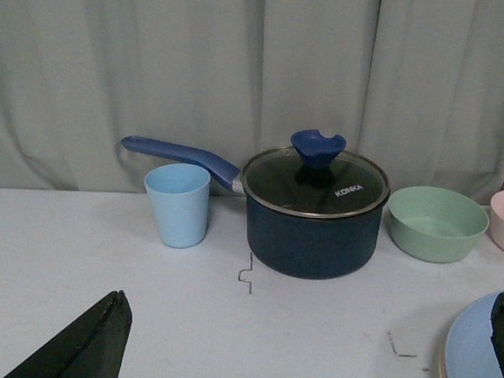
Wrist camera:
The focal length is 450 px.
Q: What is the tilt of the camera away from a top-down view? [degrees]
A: 61 deg
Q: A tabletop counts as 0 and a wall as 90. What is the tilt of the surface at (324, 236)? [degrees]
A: 83 deg
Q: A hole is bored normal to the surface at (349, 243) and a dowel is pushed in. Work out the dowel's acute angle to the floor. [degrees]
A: 5 deg
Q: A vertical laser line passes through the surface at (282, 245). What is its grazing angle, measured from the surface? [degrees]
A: 6 deg
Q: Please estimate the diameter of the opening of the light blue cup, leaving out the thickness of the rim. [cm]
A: 6.8 cm
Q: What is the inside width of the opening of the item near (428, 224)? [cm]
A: 11.3 cm
